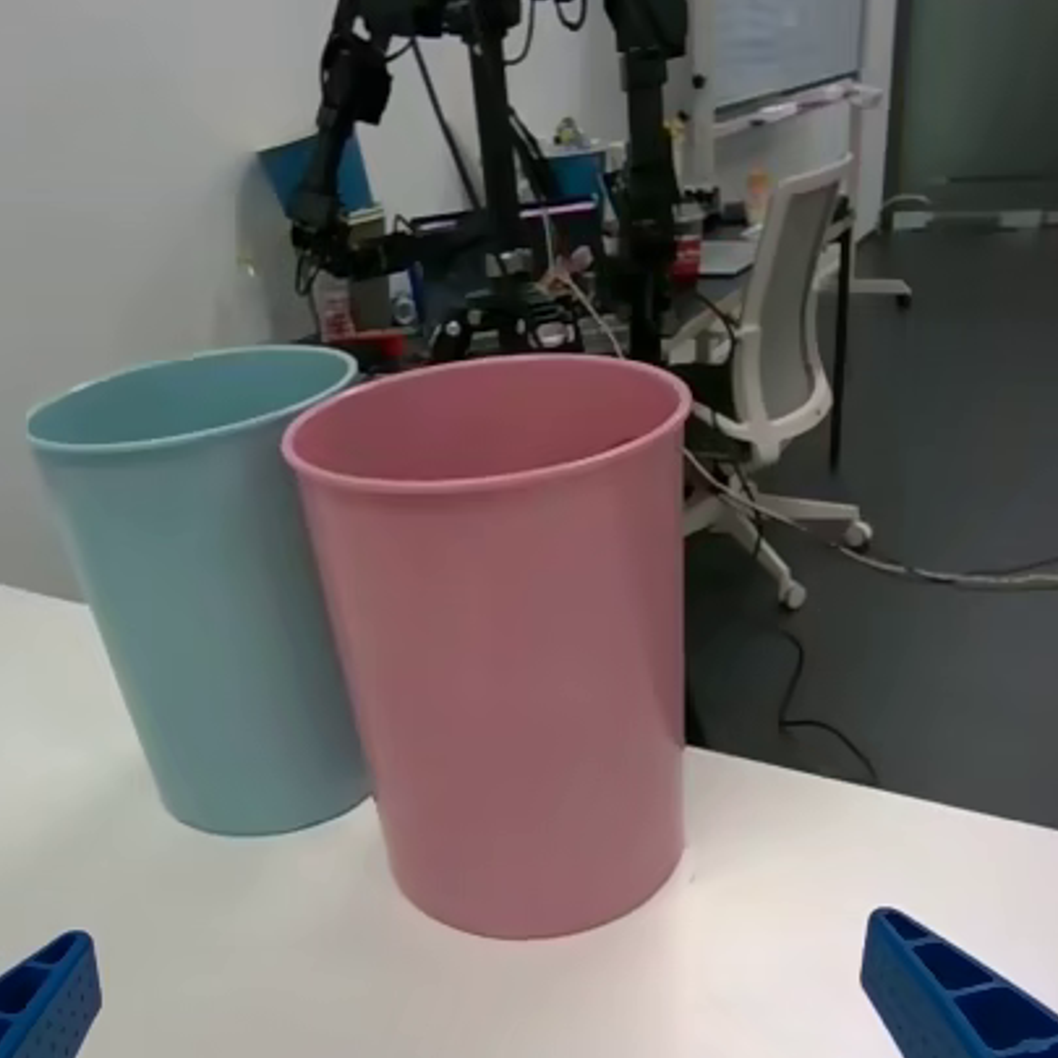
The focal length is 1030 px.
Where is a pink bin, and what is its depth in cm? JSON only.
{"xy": [505, 591], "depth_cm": 37.0}
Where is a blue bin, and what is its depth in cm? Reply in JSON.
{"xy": [184, 515], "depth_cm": 45.3}
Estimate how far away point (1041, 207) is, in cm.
576.2
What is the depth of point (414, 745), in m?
0.423
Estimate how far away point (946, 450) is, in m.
3.099
